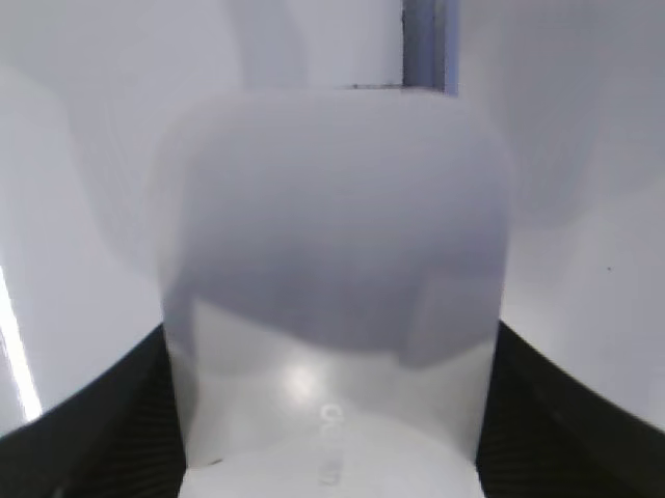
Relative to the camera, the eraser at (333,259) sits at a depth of 0.093 m.
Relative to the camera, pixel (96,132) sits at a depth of 0.183 m.
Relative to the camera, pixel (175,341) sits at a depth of 0.097 m.
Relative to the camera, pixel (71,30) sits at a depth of 0.173 m.
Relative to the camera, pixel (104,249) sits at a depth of 0.195 m.
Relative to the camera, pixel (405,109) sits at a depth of 0.087 m.
